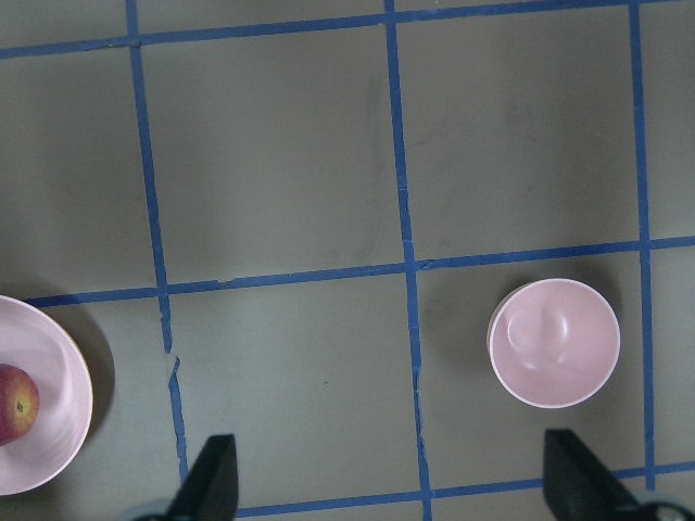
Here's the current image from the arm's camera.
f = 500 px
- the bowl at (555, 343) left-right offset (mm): 192 right
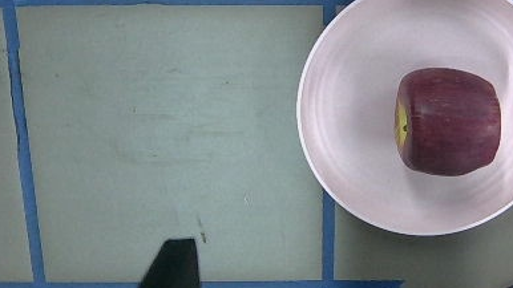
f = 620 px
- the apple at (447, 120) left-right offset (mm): 53 right
